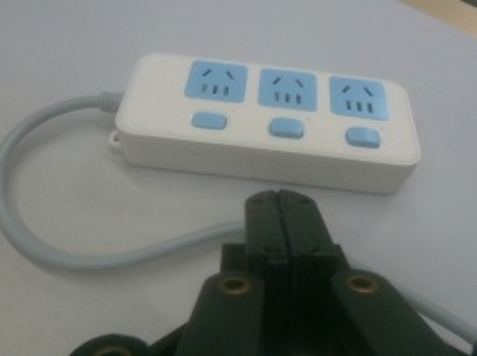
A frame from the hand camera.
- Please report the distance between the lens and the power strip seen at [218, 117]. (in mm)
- Around 211 mm
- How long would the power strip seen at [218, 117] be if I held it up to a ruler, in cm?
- Around 16.5 cm
